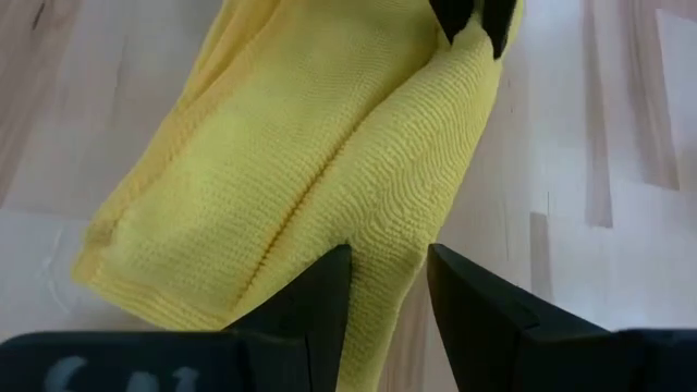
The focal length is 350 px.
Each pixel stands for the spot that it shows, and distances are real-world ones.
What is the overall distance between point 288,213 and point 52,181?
0.07 meters

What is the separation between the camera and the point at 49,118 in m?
0.11

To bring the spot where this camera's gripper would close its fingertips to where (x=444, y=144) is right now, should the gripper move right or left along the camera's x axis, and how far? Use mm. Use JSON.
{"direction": "right", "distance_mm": 21}

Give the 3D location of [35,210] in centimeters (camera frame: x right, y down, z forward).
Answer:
(-9.7, 0.3, 10.6)

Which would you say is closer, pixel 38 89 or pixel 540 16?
pixel 38 89

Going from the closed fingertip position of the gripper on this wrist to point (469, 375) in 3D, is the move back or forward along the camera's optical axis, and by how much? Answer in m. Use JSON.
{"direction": "back", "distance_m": 0.034}

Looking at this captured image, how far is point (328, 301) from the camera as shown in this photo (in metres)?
0.07

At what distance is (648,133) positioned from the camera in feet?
0.54

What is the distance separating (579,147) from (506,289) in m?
0.12

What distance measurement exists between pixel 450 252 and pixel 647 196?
124 millimetres

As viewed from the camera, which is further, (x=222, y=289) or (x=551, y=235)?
(x=551, y=235)

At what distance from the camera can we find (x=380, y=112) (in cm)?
11.7

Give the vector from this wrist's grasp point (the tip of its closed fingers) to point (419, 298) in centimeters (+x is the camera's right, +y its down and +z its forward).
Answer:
(1.4, 1.6, 1.5)

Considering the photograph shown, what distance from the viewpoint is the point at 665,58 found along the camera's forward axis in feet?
0.58

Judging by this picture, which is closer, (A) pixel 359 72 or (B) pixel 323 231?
(B) pixel 323 231

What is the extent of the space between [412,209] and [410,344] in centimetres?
4.9

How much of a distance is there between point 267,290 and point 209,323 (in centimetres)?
2.0

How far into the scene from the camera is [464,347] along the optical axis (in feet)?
0.26

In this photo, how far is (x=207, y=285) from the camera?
0.10 metres

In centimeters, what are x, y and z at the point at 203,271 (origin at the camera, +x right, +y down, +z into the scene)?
(-4.3, 2.1, 10.3)

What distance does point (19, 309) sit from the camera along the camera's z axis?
10.1cm

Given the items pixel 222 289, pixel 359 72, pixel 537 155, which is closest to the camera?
pixel 222 289

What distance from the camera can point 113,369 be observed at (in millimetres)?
36

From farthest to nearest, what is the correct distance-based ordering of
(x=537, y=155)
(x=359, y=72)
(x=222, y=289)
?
(x=537, y=155) → (x=359, y=72) → (x=222, y=289)

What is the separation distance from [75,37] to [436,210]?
0.447ft

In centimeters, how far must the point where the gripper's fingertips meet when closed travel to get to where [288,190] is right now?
3.7

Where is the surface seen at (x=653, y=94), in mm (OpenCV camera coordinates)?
(148, -52, 171)
